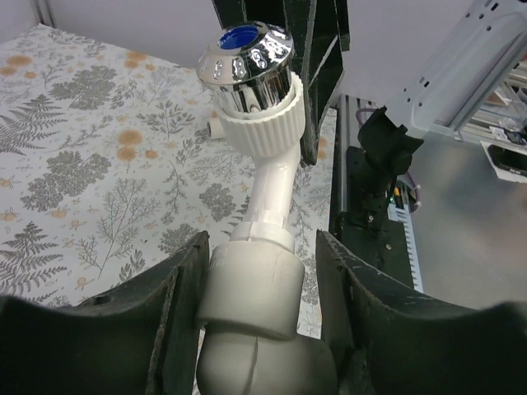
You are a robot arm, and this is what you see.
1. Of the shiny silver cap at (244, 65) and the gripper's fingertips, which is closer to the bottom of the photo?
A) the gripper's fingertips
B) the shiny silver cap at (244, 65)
A) the gripper's fingertips
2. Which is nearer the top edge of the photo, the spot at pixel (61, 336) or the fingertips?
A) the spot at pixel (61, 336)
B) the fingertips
B) the fingertips
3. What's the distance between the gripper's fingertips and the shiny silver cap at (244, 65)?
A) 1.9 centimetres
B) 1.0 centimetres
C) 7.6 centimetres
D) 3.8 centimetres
C) 7.6 centimetres
